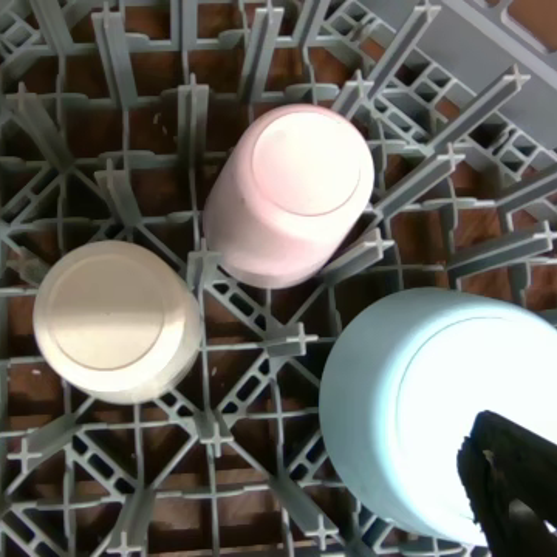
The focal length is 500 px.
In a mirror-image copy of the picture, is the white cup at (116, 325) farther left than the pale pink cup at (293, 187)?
no

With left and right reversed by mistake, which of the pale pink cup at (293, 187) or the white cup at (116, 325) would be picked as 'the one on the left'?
the pale pink cup

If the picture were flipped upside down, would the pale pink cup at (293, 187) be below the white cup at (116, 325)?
yes

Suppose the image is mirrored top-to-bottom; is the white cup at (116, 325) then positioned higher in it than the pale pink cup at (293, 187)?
yes

